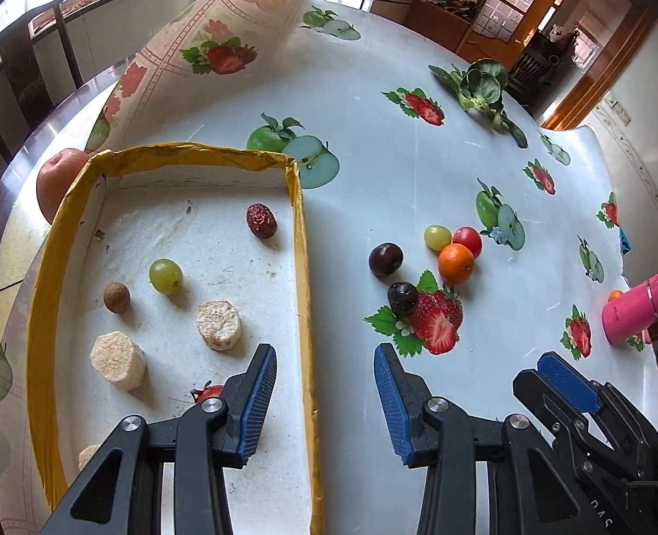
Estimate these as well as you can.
### please estimate depth for the spot at [239, 390]
(in cm) Number only.
8

### Which one is less deep in the scene, the spot at [314, 129] or the yellow-rimmed tray @ [303, 271]?
yellow-rimmed tray @ [303, 271]

### Is the gap between the camera and the green grape @ [165, 275] smaller than 41 centimetres?
yes

### The red date @ [261, 220] is how far from the camera in cm? Number only.
20

